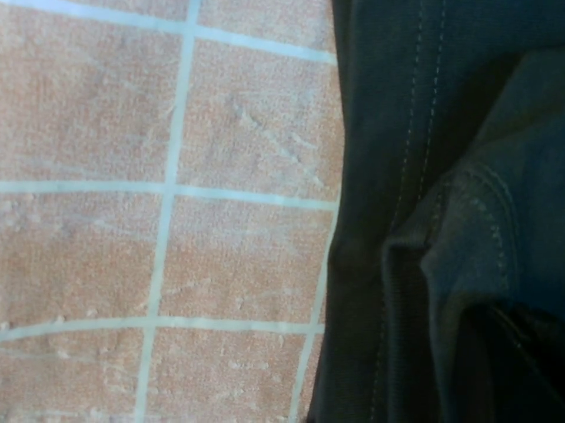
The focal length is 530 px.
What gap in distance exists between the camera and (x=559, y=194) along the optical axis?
13.8 centimetres

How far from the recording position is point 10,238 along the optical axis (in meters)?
0.13

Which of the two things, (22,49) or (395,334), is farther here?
(395,334)

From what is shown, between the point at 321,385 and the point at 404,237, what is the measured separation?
0.168 ft

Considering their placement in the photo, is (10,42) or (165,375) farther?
(165,375)

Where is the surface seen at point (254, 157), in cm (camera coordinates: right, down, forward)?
(-0.8, -1.5, 14.4)

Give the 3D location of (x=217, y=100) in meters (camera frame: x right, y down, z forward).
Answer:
(-0.017, -0.028, 0.136)

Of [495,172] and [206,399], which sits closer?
[495,172]

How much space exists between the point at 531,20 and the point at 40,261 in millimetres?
140

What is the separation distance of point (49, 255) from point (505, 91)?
124 mm

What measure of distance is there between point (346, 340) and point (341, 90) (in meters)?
0.07

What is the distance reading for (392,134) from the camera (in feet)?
0.47

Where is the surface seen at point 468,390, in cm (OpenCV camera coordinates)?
(3.7, 3.6, 10.9)

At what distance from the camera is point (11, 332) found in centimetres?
13.9

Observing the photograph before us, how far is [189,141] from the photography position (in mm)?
137

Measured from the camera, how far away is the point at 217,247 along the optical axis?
15.0 centimetres

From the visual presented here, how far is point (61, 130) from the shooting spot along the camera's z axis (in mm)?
126

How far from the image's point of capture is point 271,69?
5.37 inches

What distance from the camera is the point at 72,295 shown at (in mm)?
142

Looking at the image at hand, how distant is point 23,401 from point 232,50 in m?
0.11

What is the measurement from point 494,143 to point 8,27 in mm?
115
